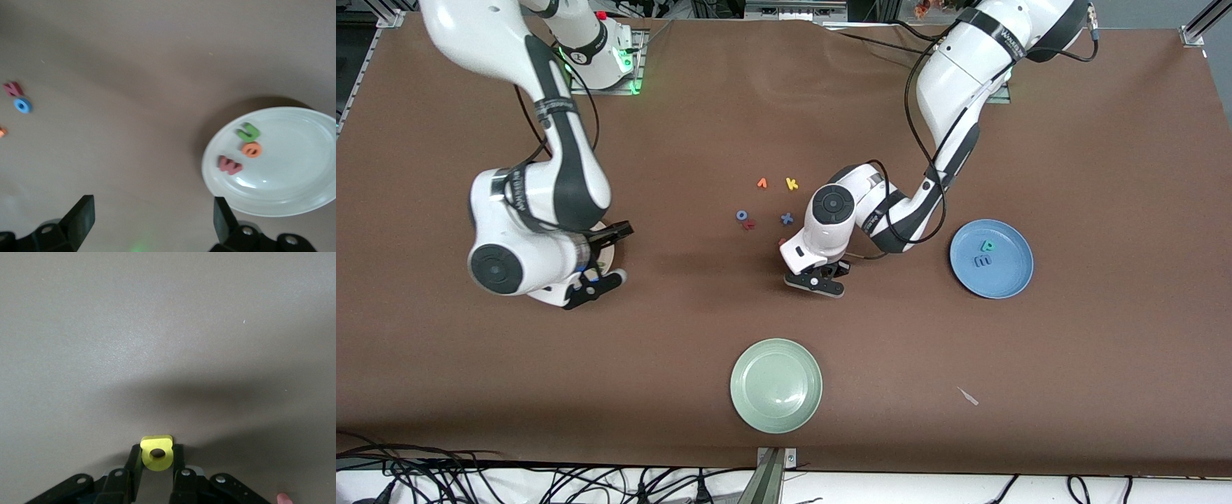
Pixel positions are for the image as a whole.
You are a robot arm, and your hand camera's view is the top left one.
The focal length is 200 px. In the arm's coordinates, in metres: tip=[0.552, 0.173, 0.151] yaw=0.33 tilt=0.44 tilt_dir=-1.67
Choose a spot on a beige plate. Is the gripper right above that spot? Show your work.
Beige plate: at (293, 179)
Going straight down, the gripper lands at: (181, 115)
Offset right in the image ≈ 0.177 m
Offset up in the image ≈ -0.091 m
Image right, in the arm's axes = (cos(yaw), sin(yaw)) = (cos(0.33), sin(0.33)) = (0.946, 0.324)
Image up, in the arm's axes = (-sin(yaw), cos(yaw)) = (-0.324, 0.946)
Move = offset right * image right + offset up * image up = 0.177 * (0.946, 0.324) + (-0.091) * (-0.324, 0.946) = (0.197, -0.029) m
Target = tip + move = (0.552, 0.173) + (0.197, -0.029) = (0.749, 0.144) m
Distance to move = sqrt(0.197^2 + (-0.029)^2) = 0.199 m
Lined up (within 0.02 m)? 0.199 >= 0.02, so no
